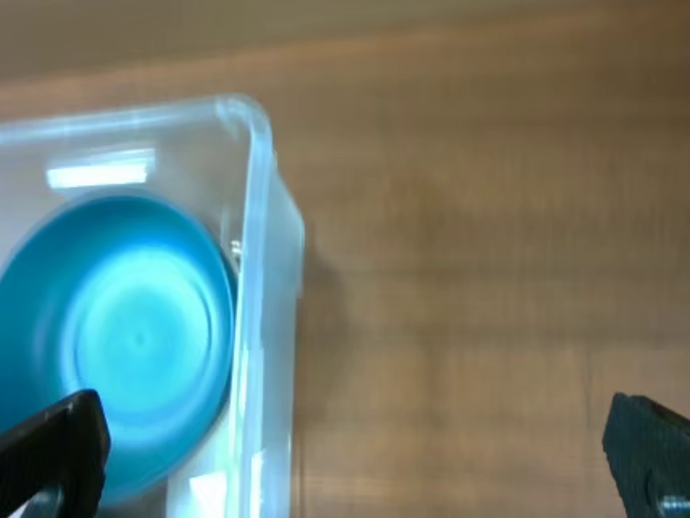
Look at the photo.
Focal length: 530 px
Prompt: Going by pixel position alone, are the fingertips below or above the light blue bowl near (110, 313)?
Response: Below.

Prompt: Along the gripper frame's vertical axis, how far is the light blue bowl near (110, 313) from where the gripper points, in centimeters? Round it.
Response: 16 cm down.

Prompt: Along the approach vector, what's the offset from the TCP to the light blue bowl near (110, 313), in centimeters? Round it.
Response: 26 cm forward.

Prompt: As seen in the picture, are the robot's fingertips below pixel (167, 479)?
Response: No.

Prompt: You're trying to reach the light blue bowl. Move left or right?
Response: left

